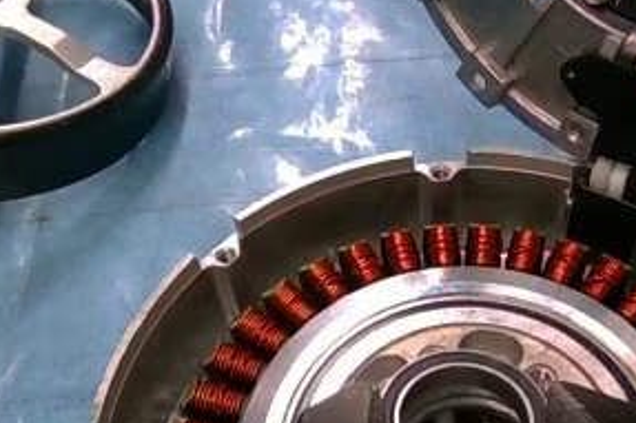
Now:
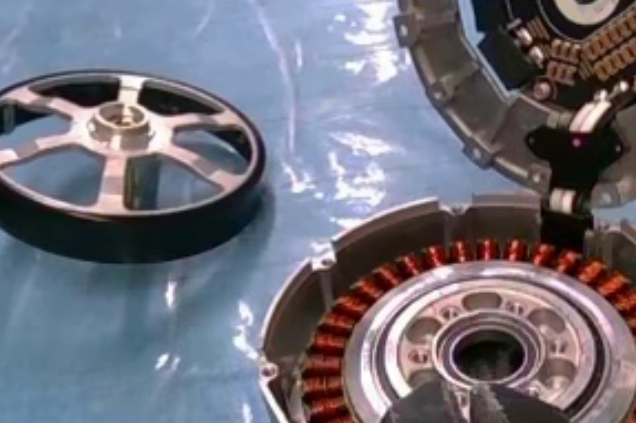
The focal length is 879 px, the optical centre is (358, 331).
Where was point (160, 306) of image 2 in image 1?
[5, 263]
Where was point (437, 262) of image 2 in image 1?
[402, 260]
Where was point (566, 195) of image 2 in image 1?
[617, 171]
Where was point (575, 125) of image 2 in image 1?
out of view
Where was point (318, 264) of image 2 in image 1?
[210, 259]
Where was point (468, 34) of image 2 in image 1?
out of view
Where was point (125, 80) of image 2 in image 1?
out of view
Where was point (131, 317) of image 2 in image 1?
out of view
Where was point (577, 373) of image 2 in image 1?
out of view
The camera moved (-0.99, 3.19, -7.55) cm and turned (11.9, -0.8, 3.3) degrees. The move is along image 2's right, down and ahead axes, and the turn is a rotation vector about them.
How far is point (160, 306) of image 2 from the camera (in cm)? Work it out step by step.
Match in image 1: (5, 263)
Lens distortion: small
With the camera's turn undone = (5, 263) rotated by (-11.9, 0.8, -3.3) degrees = (18, 466)
Disparity in y = 466 − 306 = 160 px
Pixels from centre = 466 − 331 = 135 px
Depth = (focal length × move down − pixels from centre × move ahead) ÷ disparity = (879 × 3.19 − 135 × (-7.55)) ÷ 160 = (2804.01 − (-1019.25)) ÷ 160 = 3823.26 ÷ 160 = 23.9 cm
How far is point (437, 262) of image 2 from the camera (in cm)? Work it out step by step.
Match in image 1: (402, 260)
Lens distortion: small
With the camera's turn undone = (402, 260) rotated by (-11.9, 0.8, -3.3) degrees = (416, 440)
Disparity in y = 440 − 262 = 178 px
Pixels from centre = 440 − 331 = 109 px
Depth = (focal length × move down − pixels from centre × move ahead) ÷ disparity = (879 × 3.19 − 109 × (-7.55)) ÷ 178 = (2804.01 − (-822.95)) ÷ 178 = 3626.96 ÷ 178 = 20.4 cm
